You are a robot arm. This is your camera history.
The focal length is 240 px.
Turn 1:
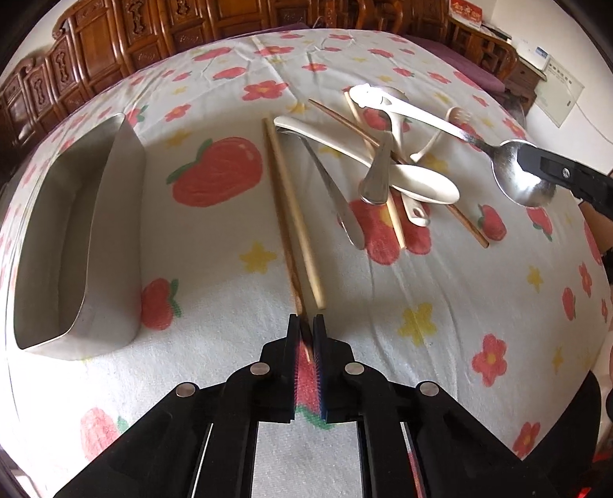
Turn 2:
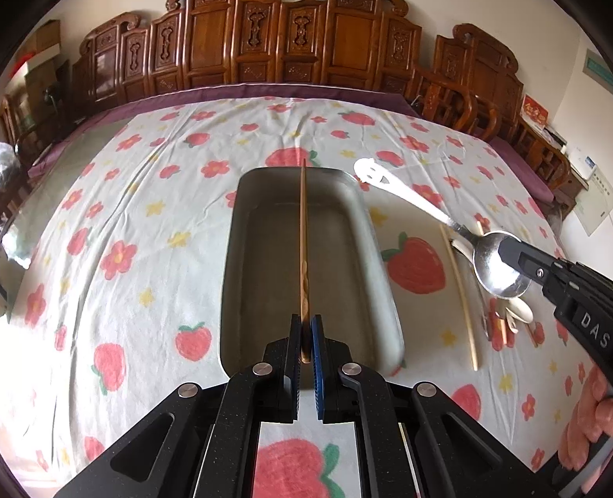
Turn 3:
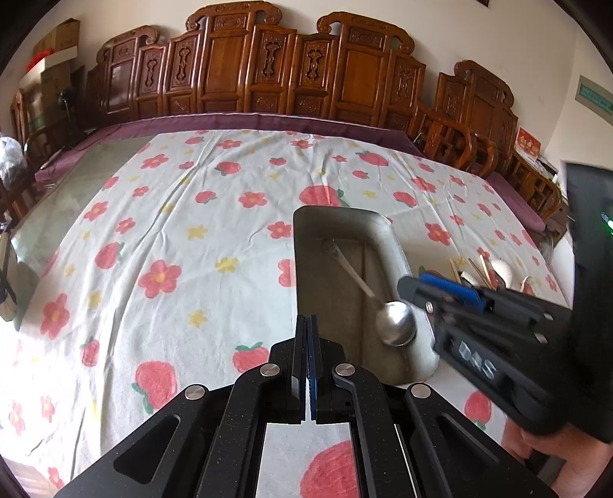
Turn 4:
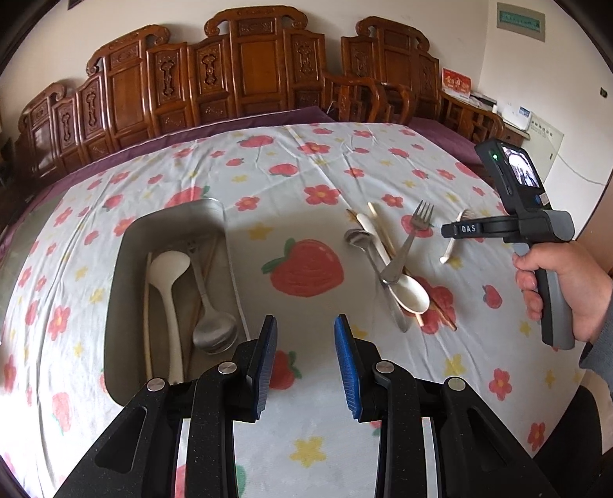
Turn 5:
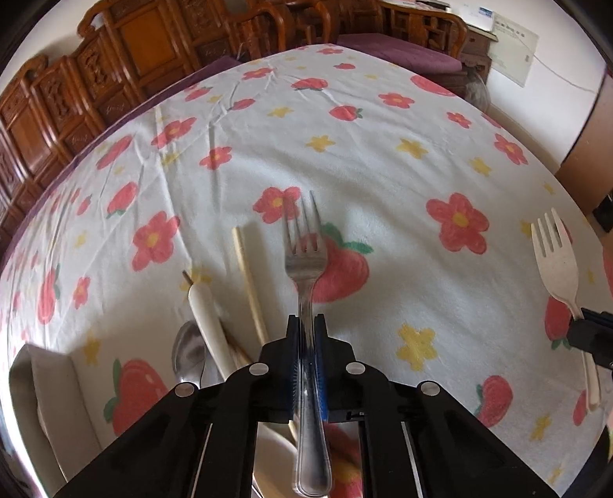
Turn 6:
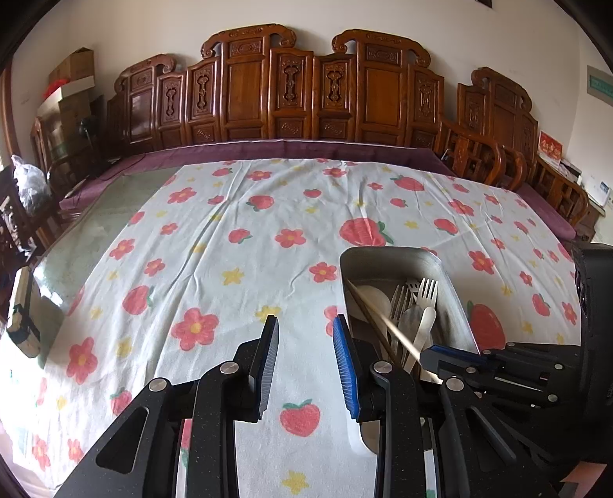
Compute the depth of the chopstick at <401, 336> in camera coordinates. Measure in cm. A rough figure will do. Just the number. 20
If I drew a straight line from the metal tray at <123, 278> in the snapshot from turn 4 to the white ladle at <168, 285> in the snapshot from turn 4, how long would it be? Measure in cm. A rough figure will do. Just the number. 5
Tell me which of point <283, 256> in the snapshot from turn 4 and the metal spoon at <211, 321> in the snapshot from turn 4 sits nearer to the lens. metal spoon at <211, 321> in the snapshot from turn 4
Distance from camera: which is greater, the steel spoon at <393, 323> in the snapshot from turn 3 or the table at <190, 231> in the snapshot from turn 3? table
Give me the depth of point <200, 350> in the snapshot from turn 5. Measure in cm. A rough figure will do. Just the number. 13
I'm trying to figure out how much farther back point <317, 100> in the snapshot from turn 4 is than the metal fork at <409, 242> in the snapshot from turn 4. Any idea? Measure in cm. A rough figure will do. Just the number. 82
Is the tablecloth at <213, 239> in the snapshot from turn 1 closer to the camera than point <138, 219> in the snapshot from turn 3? yes
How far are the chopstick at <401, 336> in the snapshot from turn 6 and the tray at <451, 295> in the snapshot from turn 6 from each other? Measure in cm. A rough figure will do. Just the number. 7
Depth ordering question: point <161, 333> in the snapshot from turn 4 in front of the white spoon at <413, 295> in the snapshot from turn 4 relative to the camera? yes
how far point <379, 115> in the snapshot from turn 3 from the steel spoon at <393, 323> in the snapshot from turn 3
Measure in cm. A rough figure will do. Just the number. 119
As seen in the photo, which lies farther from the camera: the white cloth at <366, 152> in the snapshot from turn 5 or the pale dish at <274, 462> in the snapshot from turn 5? white cloth
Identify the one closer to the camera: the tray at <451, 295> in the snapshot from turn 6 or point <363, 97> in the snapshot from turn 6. tray at <451, 295> in the snapshot from turn 6
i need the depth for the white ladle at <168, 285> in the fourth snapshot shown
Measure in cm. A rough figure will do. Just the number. 21
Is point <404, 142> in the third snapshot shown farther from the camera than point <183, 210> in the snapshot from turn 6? yes
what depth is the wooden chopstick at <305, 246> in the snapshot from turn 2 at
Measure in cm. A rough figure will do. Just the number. 16
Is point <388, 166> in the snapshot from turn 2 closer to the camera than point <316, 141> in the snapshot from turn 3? yes
